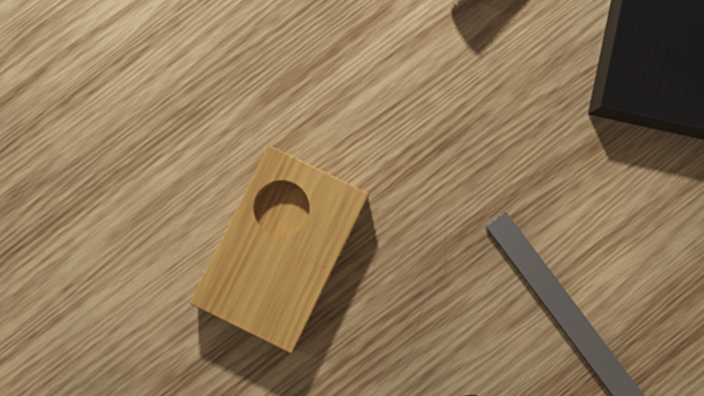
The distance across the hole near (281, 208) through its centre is 2.4 cm.
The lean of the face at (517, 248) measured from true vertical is 90°.
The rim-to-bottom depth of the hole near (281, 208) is 0.7 cm.
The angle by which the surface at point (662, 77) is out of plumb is 90°.
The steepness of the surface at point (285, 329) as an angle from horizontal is 0°.
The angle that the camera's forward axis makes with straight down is 6°.
